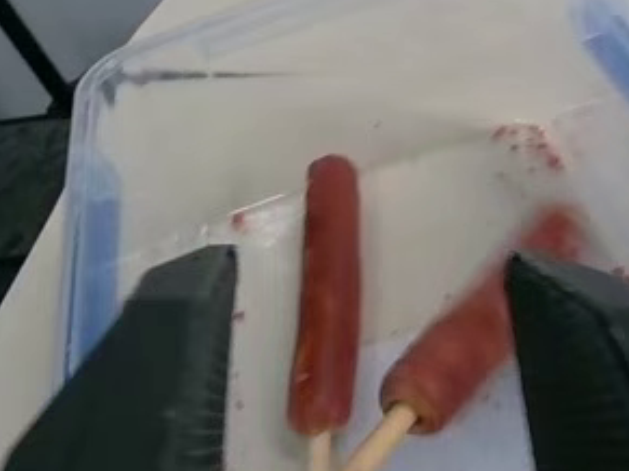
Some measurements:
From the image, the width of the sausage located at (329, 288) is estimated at 1.6 centimetres.
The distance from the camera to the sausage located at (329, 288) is 24.1 centimetres.
